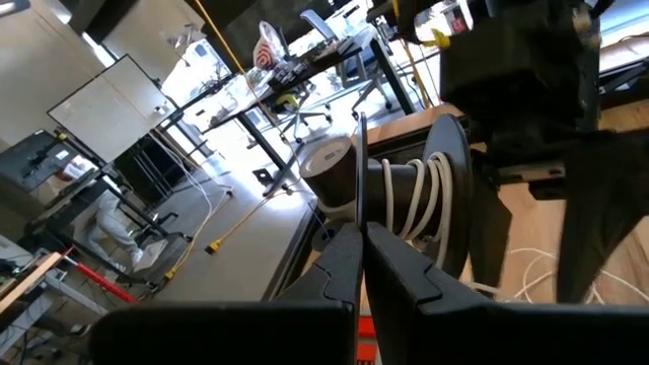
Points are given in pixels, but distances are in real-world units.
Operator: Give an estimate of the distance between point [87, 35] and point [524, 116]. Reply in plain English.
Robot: The distance is about 16.1 feet.
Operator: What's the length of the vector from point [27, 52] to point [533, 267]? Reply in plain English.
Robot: Looks like 16.4 feet.
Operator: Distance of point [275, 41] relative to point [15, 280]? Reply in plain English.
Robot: It's about 9.7 feet.
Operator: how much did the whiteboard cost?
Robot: Can't tell from a photo.
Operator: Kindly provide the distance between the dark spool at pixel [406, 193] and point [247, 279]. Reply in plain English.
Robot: Best guess: 7.2 feet.
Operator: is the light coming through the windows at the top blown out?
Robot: Yes, it's overexposed there.
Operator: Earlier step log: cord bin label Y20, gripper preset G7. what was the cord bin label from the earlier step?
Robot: The cord bin label was Y20.
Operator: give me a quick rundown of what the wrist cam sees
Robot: The view is tilted, with dark gripper fingers in the foreground and a dark spool wound with pale cord just beyond them. Behind that is a workspace with desks, office chairs, a whiteboard and cables running across a grey floor. Someone in light-coloured pants is partly visible at the left.
